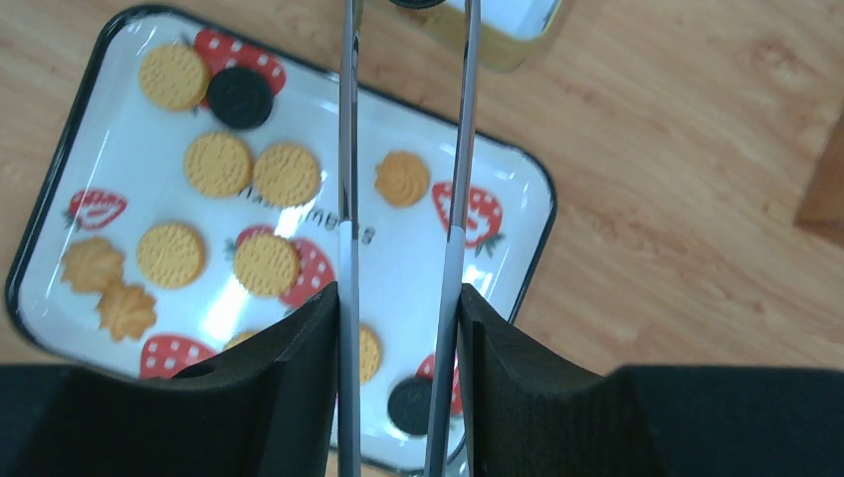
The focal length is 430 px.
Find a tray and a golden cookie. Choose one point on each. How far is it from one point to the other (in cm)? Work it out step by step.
Tray: pixel (115, 191), depth ≈ 31.7 cm
Golden cookie: pixel (174, 77), depth ≈ 30.6 cm
Gap in the image plane ≈ 9.6 cm
Depth gap = 31.7 - 30.6 = 1.1 cm
Straight-line distance = √(gap in the image plane² + depth gap²) = √(9.6² + 1.1²) = 9.7 cm
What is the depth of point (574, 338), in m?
0.34
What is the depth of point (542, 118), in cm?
33.7
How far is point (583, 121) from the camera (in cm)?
33.9
